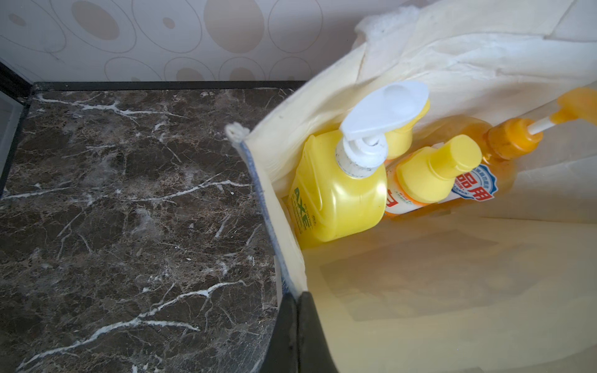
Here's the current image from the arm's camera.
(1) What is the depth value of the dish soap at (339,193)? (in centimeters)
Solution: 16.6 cm.
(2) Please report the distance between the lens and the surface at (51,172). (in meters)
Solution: 0.354 m.
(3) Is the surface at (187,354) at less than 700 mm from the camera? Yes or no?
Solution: Yes.
